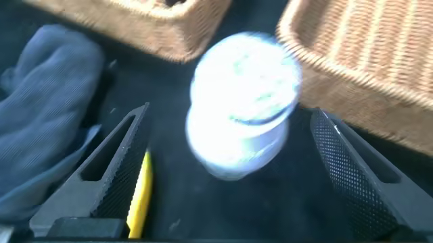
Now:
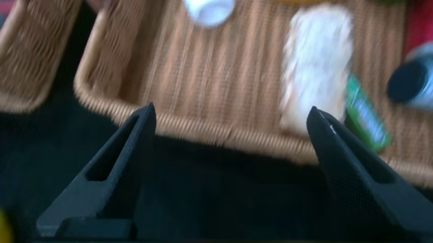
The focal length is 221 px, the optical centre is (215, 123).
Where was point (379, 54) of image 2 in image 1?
out of view
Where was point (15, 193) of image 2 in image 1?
[160, 139]
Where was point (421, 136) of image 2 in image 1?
out of view
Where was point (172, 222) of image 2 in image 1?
[327, 217]
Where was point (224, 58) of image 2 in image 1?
[403, 47]
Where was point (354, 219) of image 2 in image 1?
on the gripper
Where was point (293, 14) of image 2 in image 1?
out of view
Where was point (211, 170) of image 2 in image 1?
hidden
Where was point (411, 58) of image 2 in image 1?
out of view
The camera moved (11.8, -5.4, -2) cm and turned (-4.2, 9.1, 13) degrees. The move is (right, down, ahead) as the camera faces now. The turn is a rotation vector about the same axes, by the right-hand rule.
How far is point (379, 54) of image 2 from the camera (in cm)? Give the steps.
In image 1: out of view, so can't triangulate
Depth by eye: about 26.2 cm
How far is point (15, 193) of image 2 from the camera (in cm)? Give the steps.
In image 1: (160, 139)
Lens distortion: small
With the camera's turn undone = (160, 139) rotated by (4.2, -9.1, -13) degrees = (125, 140)
Shift in x = 125 - 15 = 110 px
Pixels from centre = 125 - 215 = -90 px
Depth = (focal length * move right - pixels from centre * move ahead) / shift = (221 * 11.8 - (-90) * (-2)) / 110 = (2607.8 - 180) / 110 = 2427.8 / 110 = 22.1 cm
